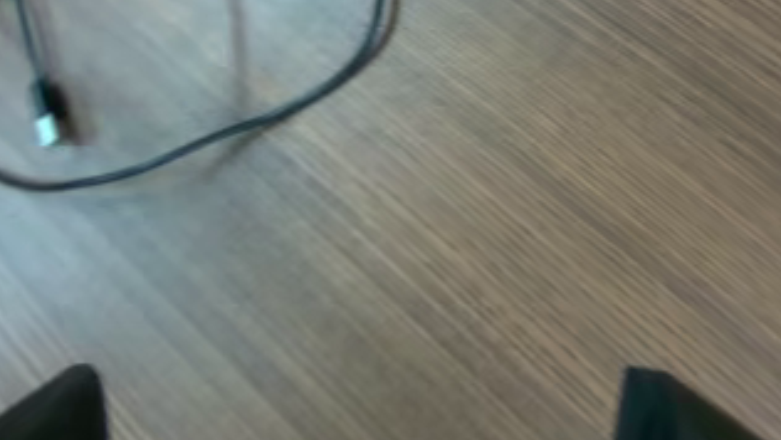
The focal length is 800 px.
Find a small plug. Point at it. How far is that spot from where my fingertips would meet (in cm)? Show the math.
Where the fingertips would meet: pixel (371, 409), depth ~ 9.5 cm
Small plug: pixel (53, 117), depth ~ 34.9 cm
Ahead = object depth - fingertip depth = 34.9 - 9.5 = 25.4 cm
Right of the fingertips ~ -13.9 cm
Down from the fingertips ~ -3.4 cm
Total distance = sqrt(ahead**2 + right**2 + down**2) = sqrt(25.4**2 + (-13.9)**2 + (-3.4)**2) = 29.2 cm
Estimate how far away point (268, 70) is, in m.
0.323
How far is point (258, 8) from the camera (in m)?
0.327
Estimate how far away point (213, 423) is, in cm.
31.6
